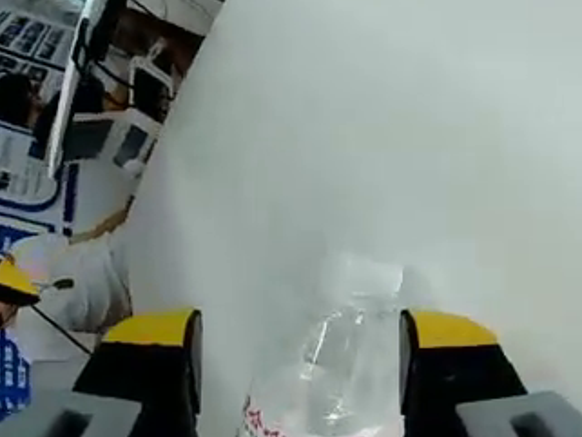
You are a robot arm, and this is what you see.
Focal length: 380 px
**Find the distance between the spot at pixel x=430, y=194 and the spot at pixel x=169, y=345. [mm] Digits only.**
120

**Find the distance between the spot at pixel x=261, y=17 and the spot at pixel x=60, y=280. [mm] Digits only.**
953

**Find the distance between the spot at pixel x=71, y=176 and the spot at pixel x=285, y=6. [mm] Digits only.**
2214

